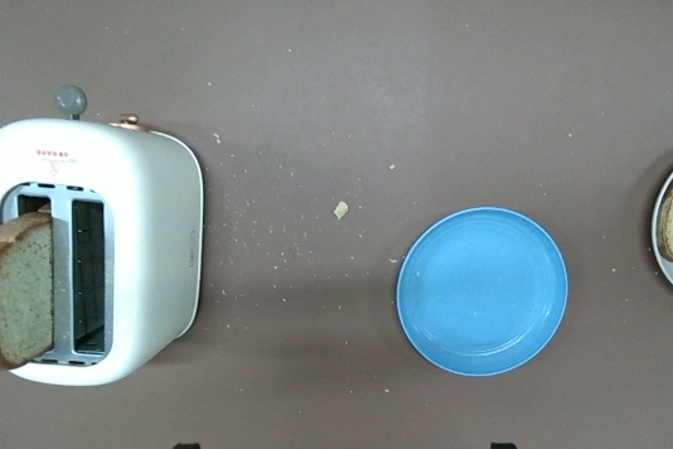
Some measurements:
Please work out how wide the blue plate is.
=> 199mm
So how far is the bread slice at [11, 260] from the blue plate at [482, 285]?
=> 448mm
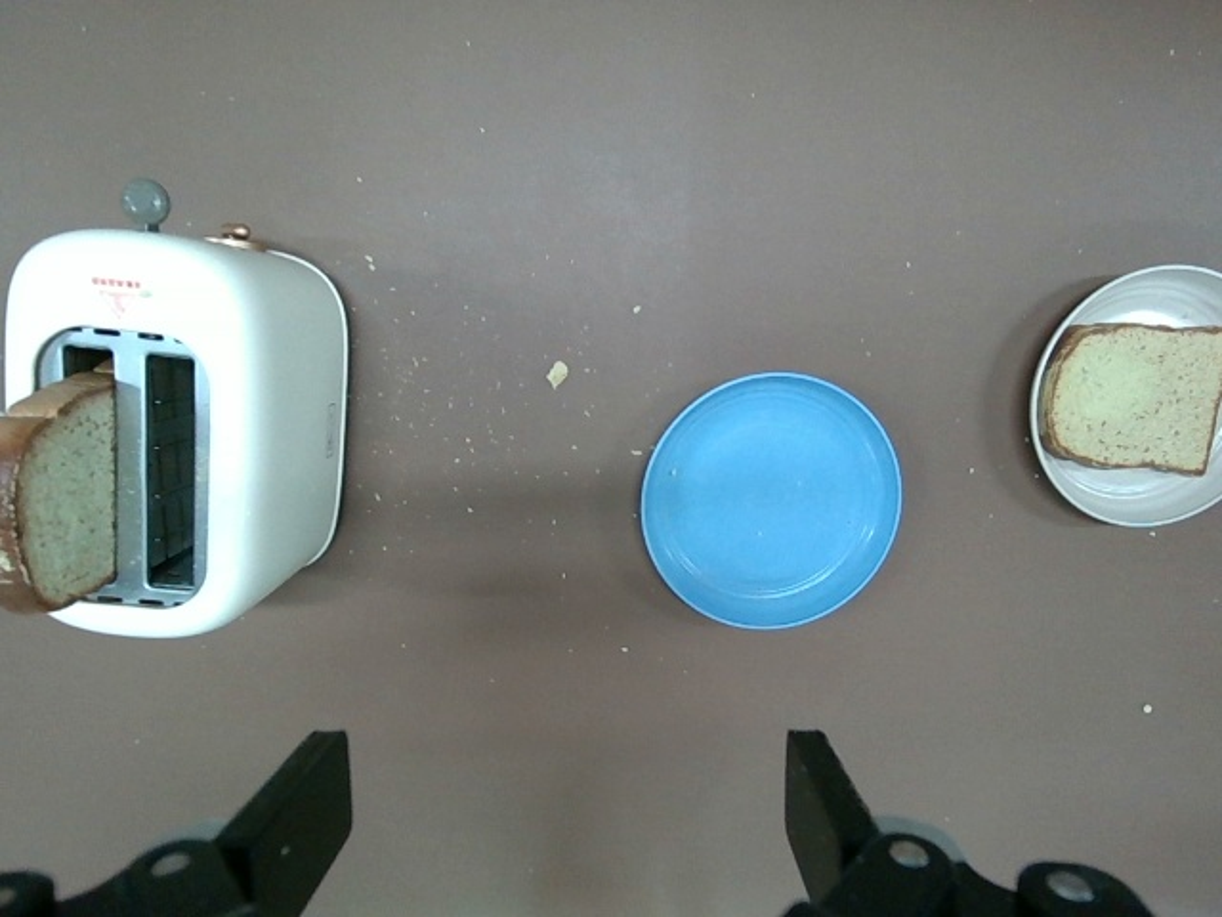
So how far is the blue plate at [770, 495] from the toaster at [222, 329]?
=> 388mm
